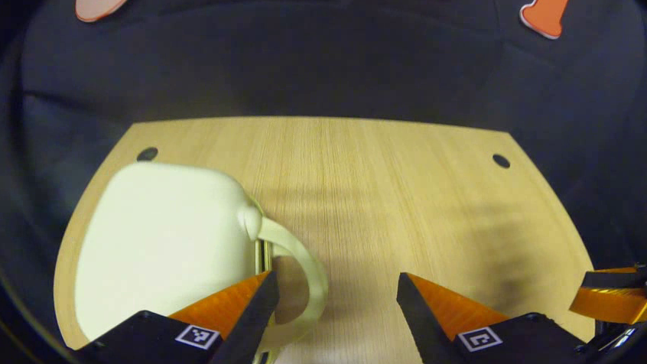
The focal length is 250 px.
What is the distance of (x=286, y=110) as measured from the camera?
40.9 centimetres

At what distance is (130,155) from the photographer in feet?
1.38

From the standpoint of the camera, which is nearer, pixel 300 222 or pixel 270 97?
pixel 300 222

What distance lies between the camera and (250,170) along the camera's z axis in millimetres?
336

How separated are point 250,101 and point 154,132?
0.933 feet

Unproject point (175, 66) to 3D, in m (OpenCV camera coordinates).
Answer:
(-0.243, -0.208, 0.301)

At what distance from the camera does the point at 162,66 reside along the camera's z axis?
299 mm

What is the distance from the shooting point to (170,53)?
278 mm

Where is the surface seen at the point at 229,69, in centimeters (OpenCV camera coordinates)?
(-14.9, -19.3, 32.1)

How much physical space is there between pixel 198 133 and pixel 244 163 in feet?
0.56

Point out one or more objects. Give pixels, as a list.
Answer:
- case [163, 236]

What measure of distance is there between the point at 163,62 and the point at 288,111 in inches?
9.81

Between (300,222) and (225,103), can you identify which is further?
(225,103)

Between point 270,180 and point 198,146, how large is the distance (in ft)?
0.62

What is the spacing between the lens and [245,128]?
0.41 meters

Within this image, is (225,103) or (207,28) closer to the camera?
(207,28)

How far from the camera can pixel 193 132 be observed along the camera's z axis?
43.5 centimetres

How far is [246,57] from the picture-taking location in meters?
0.31
